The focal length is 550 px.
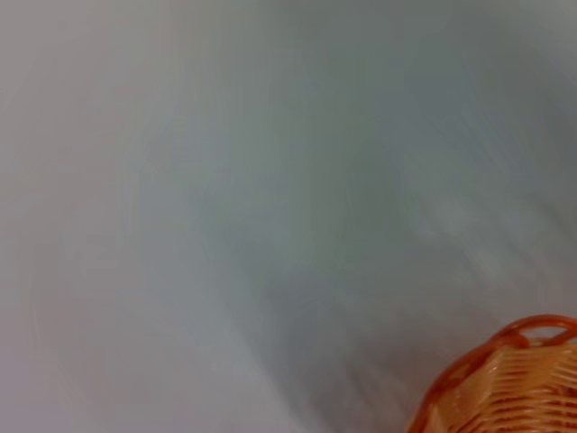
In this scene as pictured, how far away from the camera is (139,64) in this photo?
0.224m

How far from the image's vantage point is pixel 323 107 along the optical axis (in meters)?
0.229

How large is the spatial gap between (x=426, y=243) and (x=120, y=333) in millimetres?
123

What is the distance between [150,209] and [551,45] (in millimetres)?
192

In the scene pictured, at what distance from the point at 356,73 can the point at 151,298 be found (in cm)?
12.5

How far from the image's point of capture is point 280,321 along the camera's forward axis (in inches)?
8.20

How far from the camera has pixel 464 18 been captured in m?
0.247

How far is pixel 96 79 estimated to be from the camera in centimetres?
22.1

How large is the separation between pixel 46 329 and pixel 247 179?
0.301ft

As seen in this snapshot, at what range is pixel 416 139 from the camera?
0.760 ft

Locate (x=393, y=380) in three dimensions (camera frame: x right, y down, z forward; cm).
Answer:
(4.2, 6.1, 20.8)

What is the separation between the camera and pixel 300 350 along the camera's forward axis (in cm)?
20.7

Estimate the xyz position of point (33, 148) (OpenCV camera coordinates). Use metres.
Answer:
(-0.095, -0.027, 0.212)

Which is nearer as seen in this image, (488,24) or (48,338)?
(48,338)

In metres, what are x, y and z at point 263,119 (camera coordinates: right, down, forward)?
(-0.008, -0.041, 0.225)

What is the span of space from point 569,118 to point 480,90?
0.136 ft

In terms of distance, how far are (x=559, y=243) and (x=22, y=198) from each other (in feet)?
0.700

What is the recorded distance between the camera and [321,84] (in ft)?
0.760

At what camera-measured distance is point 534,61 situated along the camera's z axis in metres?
0.247
